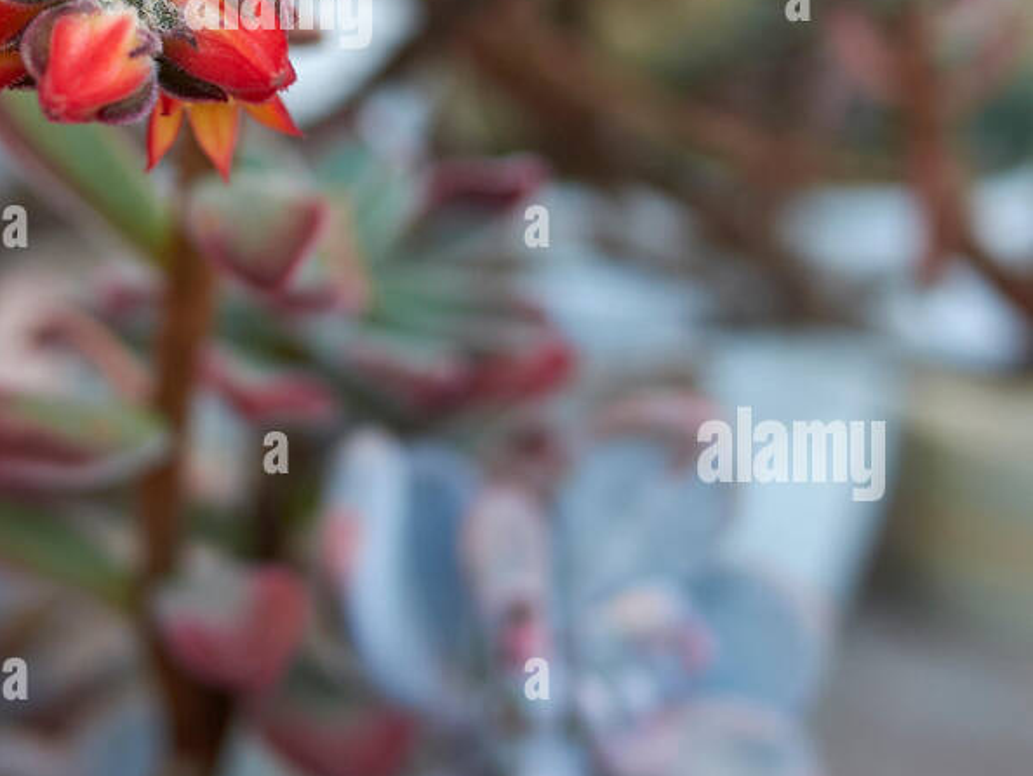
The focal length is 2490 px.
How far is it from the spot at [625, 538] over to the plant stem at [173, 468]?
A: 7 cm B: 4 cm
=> A
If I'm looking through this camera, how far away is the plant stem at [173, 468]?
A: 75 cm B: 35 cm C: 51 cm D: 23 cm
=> B
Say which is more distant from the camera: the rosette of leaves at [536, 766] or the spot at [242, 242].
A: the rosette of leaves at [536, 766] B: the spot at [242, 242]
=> A
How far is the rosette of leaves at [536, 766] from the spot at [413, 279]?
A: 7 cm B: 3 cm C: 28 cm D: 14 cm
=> A
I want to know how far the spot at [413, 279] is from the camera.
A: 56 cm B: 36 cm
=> B
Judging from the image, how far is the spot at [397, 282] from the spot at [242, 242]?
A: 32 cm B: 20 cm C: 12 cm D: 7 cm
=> D
